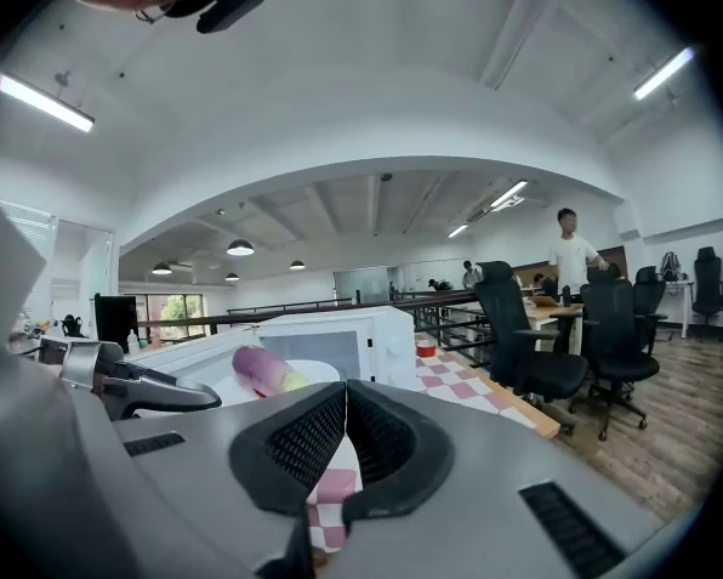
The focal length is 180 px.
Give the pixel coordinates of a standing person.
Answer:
(574, 256)

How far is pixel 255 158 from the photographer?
134.4 centimetres

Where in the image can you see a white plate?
[316, 375]

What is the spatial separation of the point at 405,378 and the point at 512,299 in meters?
1.166

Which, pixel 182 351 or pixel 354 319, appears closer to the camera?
pixel 182 351

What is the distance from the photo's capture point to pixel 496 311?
105.7 centimetres

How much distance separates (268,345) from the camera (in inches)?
21.59

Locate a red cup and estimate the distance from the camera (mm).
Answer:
(426,346), 822 mm

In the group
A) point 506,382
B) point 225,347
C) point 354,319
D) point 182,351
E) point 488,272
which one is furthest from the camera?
point 488,272

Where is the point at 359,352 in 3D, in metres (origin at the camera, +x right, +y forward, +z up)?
(-0.004, 0.475, -0.169)

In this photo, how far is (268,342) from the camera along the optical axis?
1.798ft

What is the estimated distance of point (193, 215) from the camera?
1.502 metres

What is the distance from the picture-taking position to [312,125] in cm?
133.2

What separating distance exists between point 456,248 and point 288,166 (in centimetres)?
539.5

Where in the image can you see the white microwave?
(352,336)

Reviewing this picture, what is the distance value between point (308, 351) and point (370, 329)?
37.3cm

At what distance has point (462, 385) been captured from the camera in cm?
49.8

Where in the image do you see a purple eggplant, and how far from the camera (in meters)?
[263, 369], 0.174 meters

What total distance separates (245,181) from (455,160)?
75.38 inches

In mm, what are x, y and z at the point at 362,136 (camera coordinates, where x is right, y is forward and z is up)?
(24, 1332, 1333)

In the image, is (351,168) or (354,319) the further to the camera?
(351,168)

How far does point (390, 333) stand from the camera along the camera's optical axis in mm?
444
